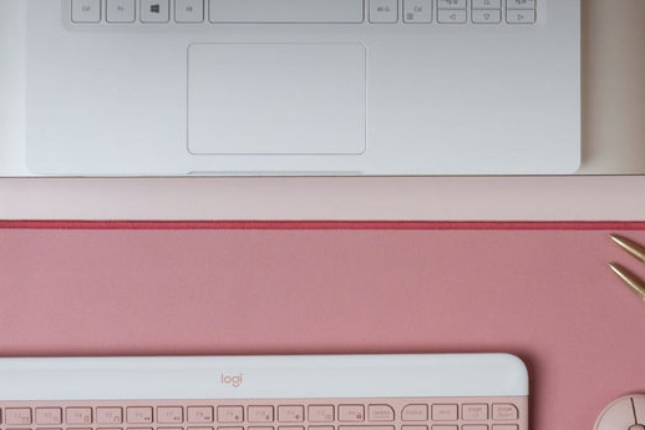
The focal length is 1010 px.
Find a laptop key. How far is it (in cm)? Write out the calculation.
Location: (287, 9)
Edge pixels: (209, 9), (362, 9)
Apparent span = 362 - 209 = 153 px
True span ≈ 9.2 cm
Distance from the camera = focal length * true span / apparent span = 1010 * 9.2 / 153 = 60.7 cm
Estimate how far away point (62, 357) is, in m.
0.639
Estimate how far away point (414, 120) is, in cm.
60.9
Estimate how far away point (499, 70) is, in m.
0.607
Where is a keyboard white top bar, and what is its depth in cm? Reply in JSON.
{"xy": [233, 379], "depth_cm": 63.7}
